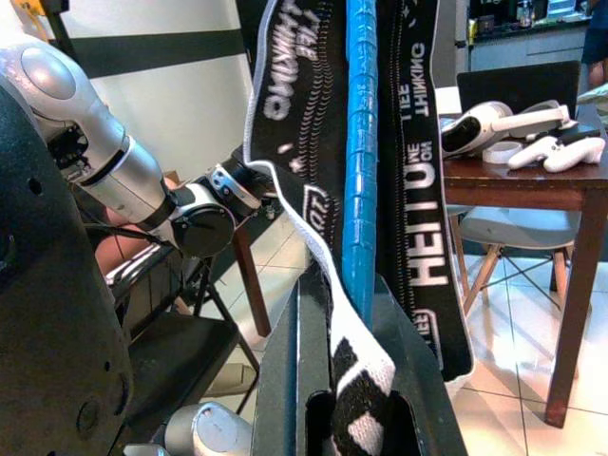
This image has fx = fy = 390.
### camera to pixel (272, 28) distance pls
5.7 in

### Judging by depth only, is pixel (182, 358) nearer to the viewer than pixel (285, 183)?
no

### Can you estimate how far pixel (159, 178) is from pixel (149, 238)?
2.7 in

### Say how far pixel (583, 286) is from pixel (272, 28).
35.1 in

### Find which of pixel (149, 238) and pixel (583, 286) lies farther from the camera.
pixel (583, 286)

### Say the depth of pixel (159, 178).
14.5 in

